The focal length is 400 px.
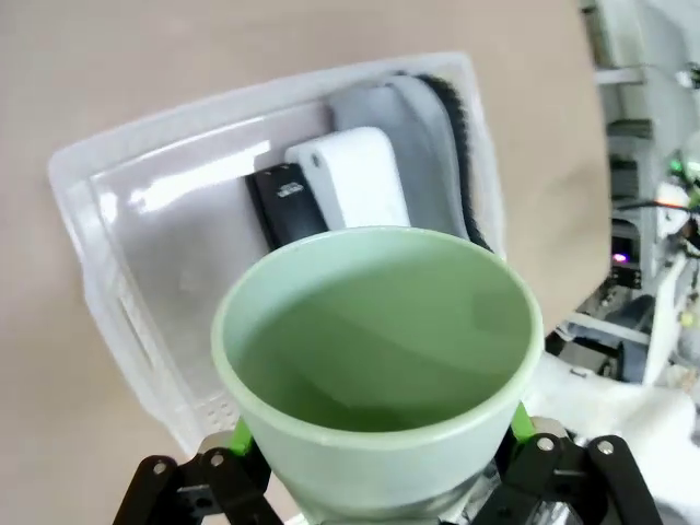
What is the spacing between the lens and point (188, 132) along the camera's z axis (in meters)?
0.244

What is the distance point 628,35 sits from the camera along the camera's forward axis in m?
1.006

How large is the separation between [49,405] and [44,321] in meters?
0.067

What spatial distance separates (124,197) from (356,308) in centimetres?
18.9

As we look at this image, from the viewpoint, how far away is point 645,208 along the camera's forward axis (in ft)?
4.303

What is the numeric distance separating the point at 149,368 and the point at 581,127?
621 millimetres

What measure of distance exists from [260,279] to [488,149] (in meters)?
0.254

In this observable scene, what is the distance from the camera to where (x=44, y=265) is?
0.208 metres

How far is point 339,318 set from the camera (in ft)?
0.441

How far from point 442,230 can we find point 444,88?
9.9cm

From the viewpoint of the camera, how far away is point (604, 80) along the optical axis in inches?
49.51

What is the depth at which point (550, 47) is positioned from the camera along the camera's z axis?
44.2 cm

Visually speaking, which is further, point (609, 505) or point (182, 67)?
point (182, 67)

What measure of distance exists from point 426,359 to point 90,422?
0.261 meters

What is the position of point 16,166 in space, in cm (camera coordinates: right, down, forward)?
(-21.6, -6.6, 18.5)

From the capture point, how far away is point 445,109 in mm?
238

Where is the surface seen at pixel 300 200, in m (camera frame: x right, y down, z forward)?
(-0.033, -0.044, 0.255)

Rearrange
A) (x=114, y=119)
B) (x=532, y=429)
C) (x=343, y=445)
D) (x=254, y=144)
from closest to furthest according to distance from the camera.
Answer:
(x=343, y=445) → (x=532, y=429) → (x=114, y=119) → (x=254, y=144)

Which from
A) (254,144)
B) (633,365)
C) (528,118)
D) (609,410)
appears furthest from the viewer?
(633,365)

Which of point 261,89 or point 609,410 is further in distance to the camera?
point 609,410

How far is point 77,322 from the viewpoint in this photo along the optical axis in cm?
22.6

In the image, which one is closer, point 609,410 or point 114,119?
point 114,119

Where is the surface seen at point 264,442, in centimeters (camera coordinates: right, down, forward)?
(-1.9, 3.8, 8.1)
